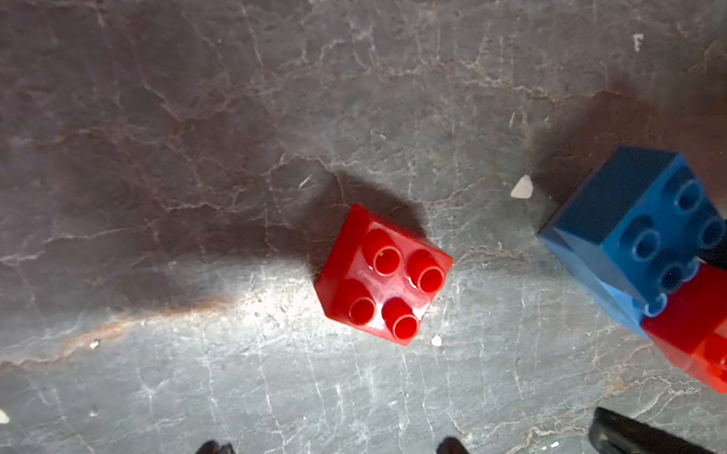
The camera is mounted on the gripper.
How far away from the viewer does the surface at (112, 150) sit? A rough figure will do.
~10 centimeters.
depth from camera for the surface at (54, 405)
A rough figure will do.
~12 centimeters.
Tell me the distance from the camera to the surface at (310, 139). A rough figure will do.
~12 centimeters.
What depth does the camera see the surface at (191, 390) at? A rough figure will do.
~13 centimeters.
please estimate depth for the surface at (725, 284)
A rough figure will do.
~15 centimeters.
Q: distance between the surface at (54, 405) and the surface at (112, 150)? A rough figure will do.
~8 centimeters.
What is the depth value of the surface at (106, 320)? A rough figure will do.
~11 centimeters.
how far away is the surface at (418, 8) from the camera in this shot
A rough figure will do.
~12 centimeters.
